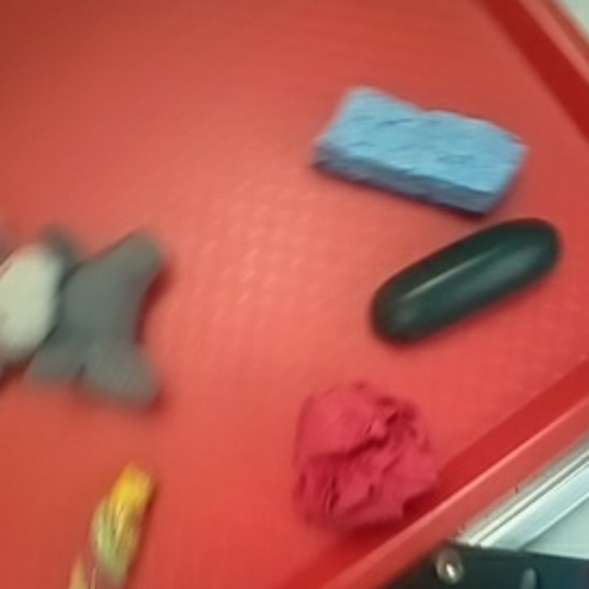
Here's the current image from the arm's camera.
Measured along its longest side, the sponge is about 71 mm.
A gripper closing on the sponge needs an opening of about 32 mm.
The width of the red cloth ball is 45 mm.
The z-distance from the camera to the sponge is 260 mm.
